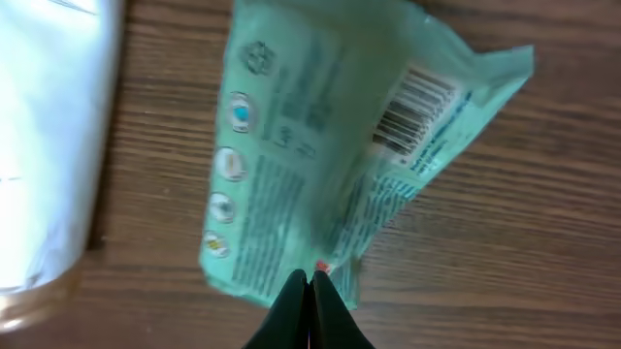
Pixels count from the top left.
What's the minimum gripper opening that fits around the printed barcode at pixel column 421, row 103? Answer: The printed barcode at pixel column 421, row 103 measures 0.6 inches across.
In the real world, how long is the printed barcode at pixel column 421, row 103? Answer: The object referred to as the printed barcode at pixel column 421, row 103 is roughly 1.1 inches long.
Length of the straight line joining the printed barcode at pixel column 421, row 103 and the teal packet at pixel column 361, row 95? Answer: From the printed barcode at pixel column 421, row 103 to the teal packet at pixel column 361, row 95 it is 0.7 inches.
